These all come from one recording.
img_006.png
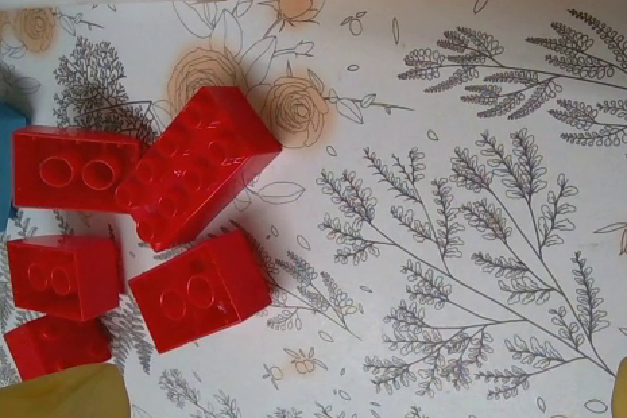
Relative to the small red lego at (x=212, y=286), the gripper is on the right.
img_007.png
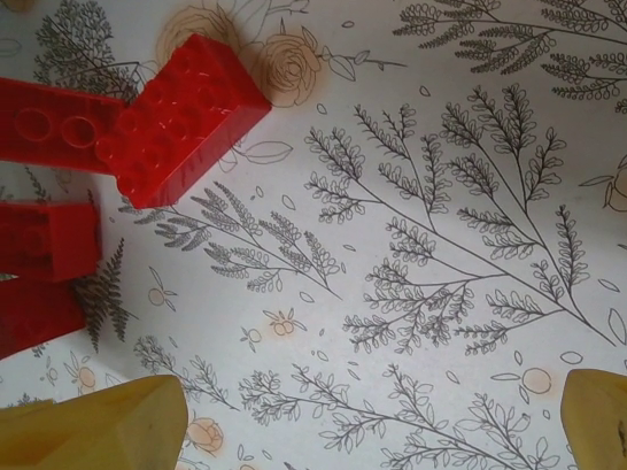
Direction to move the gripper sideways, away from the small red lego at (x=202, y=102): right.
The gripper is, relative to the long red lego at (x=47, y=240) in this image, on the right.
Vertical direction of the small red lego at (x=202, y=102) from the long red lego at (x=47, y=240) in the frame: up
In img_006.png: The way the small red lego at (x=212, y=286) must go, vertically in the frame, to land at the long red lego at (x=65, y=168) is up.
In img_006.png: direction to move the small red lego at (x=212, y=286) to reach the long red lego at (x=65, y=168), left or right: left
